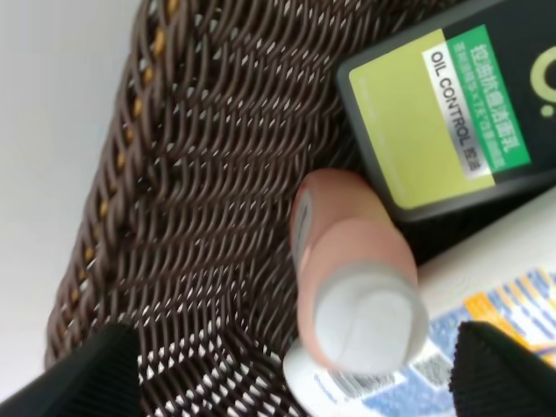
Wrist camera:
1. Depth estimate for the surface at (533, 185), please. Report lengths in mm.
159
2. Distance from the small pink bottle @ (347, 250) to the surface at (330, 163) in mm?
95
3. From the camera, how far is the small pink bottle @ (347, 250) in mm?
134
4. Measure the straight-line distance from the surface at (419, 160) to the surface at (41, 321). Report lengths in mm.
229
